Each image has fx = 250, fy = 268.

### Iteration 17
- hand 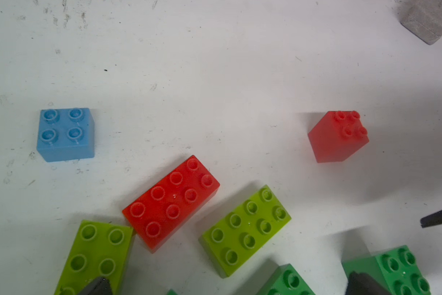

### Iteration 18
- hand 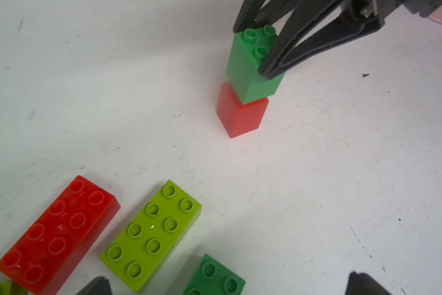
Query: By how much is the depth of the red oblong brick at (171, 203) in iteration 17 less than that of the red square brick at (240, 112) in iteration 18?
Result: 3.3 centimeters
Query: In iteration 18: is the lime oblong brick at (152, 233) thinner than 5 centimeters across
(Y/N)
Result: Y
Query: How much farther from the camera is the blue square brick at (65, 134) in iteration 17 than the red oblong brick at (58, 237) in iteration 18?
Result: 2.7 centimeters
